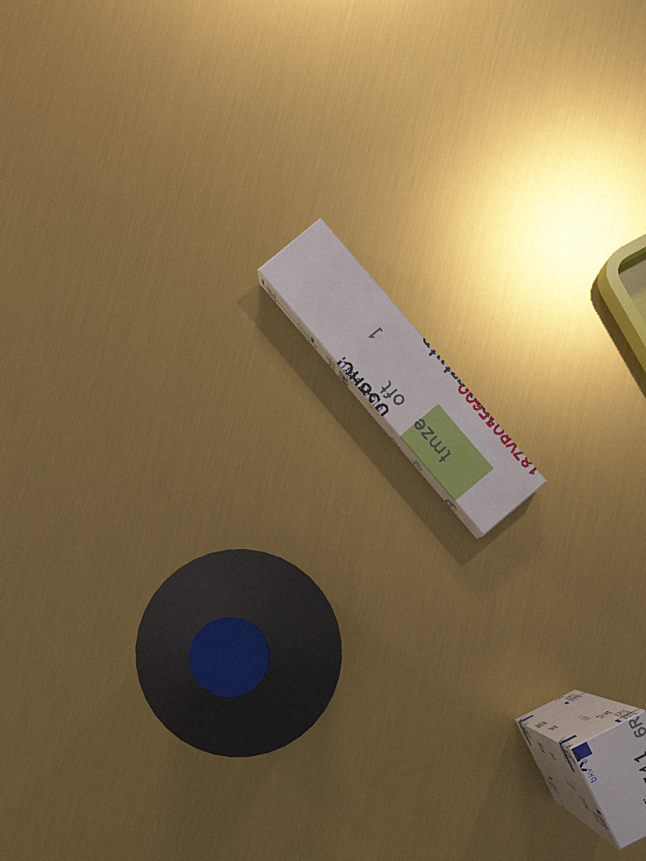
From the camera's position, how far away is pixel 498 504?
89.4 cm

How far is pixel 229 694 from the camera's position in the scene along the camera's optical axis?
614 mm

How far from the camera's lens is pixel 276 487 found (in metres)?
0.934

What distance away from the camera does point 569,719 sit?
81.3cm

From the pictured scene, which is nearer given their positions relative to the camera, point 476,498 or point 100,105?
point 476,498

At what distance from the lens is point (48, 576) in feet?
3.045

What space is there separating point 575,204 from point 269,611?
15.75 inches

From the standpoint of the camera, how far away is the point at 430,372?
0.902m

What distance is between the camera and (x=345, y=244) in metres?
0.950

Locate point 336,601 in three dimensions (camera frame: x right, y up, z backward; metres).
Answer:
(0.008, -0.097, -0.927)

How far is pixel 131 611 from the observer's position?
0.926 meters

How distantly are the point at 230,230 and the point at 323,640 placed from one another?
34.4 cm

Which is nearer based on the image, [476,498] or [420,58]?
[476,498]

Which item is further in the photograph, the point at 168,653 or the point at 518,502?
the point at 518,502

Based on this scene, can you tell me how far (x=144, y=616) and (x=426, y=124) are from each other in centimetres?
39.5

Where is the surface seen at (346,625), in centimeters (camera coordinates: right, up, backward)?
(1.3, -11.1, -92.5)

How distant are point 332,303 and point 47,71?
22.6 centimetres

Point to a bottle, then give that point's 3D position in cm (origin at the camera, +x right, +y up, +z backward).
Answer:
(238,652), at (-3.2, -8.4, -61.5)
